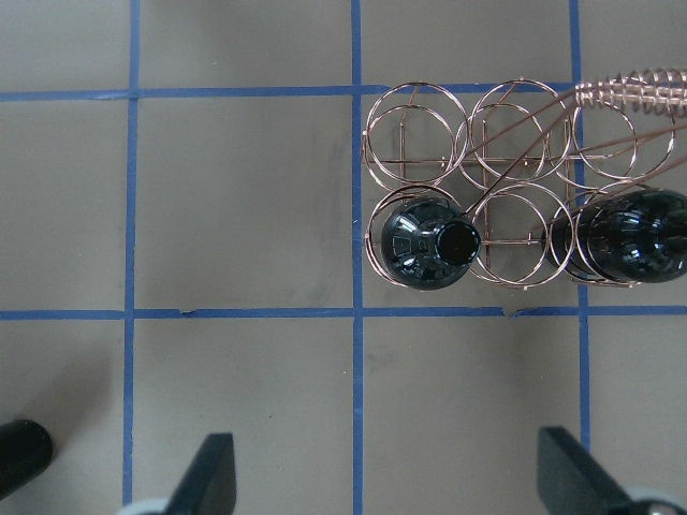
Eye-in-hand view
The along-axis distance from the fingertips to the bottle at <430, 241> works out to 13 cm.
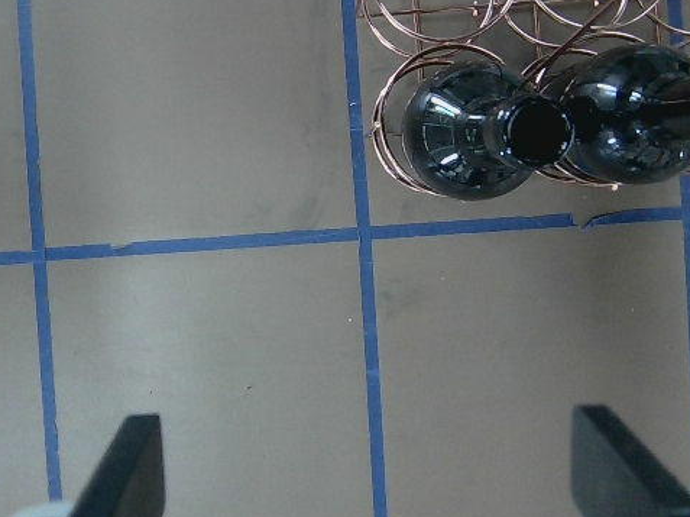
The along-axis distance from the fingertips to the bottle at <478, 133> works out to 13 cm.
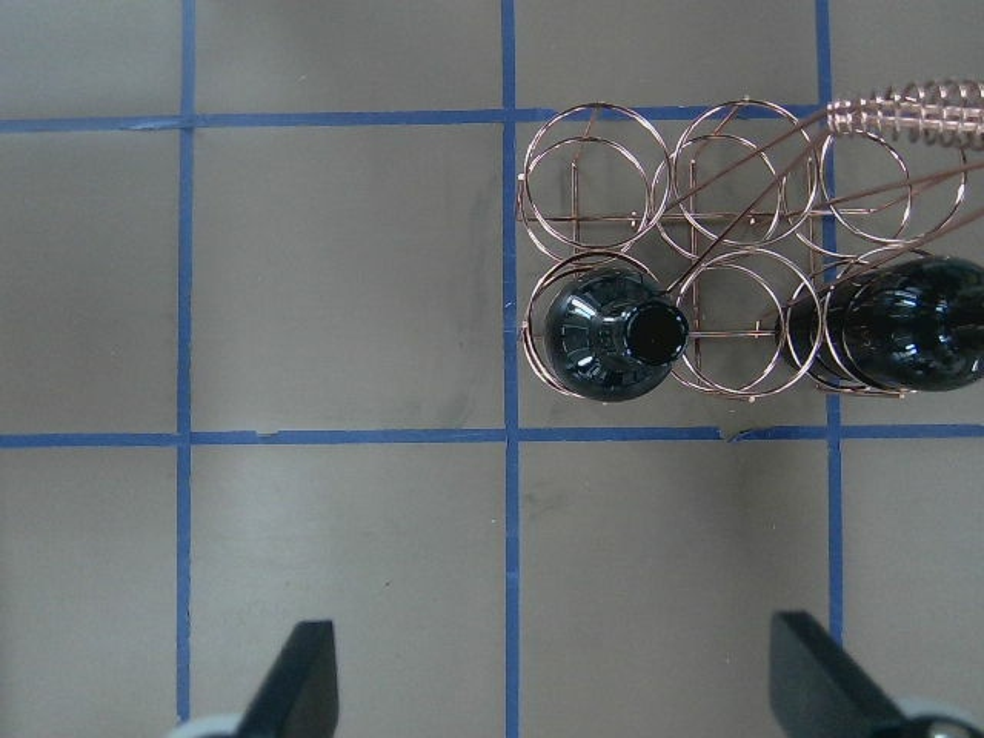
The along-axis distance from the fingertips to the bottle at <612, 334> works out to 15 cm.
